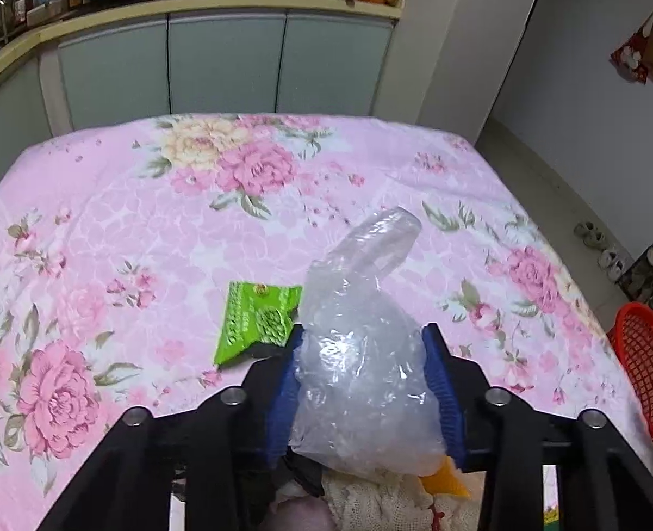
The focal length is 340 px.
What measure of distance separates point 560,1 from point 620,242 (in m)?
1.618

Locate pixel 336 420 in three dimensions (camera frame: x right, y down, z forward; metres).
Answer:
(0.002, 0.049, 0.097)

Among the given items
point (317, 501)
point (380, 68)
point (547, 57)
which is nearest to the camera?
point (317, 501)

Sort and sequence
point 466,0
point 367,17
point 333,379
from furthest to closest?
1. point 367,17
2. point 466,0
3. point 333,379

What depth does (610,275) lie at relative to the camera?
1.321 meters

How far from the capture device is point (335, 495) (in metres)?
0.116

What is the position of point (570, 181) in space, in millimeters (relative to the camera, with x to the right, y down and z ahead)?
(1563, -533, 1694)

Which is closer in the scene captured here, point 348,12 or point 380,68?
point 348,12

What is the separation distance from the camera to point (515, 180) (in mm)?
1740

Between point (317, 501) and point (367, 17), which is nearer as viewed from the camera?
point (317, 501)

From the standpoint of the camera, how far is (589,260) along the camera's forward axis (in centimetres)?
138.5

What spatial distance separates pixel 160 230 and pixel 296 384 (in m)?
0.214

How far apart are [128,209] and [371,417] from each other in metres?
0.271

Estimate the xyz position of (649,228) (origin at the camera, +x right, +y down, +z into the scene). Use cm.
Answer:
(180.2, -18.7, 121.5)

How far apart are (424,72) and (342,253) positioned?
99.6cm

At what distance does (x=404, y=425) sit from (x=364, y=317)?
39 mm

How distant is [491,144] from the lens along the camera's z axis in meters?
2.009

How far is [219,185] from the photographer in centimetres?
29.5

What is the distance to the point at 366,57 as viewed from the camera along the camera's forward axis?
1002mm

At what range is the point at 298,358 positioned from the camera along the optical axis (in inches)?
4.00

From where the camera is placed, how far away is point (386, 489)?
116mm

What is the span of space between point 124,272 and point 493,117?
2.650m

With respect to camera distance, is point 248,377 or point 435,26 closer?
point 248,377
